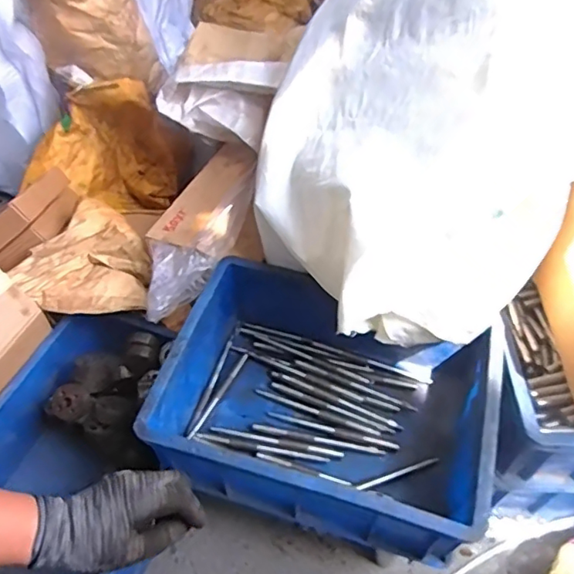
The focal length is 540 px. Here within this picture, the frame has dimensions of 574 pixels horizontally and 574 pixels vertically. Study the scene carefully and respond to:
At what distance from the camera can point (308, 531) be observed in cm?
81.8

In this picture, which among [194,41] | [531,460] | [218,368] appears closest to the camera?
[531,460]

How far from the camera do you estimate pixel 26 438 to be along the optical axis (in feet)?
2.837

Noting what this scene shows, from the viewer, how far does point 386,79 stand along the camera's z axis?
0.668 meters

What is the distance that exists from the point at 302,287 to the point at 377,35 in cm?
35.4

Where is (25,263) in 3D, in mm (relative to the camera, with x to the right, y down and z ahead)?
(-418, -37, 860)

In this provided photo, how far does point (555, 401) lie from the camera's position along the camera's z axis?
2.131ft

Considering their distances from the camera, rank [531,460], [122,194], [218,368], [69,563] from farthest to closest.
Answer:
[122,194]
[218,368]
[531,460]
[69,563]

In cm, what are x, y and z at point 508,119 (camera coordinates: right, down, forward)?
(23.4, -17.7, 57.7)

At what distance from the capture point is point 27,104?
110.5cm

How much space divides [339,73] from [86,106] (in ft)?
1.798

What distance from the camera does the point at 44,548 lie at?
1.568ft

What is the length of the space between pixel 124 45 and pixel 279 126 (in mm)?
548

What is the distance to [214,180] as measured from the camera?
0.938 meters

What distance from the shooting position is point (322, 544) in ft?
2.653

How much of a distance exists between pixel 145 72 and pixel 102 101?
198mm

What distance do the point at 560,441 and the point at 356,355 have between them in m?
0.304

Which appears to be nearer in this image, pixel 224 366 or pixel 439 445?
pixel 439 445

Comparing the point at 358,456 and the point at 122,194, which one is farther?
the point at 122,194

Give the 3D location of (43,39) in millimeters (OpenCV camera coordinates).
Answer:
(-484, -492, 1079)

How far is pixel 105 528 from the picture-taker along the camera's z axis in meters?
0.485

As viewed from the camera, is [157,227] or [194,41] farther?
[194,41]

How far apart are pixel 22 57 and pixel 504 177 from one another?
888 millimetres
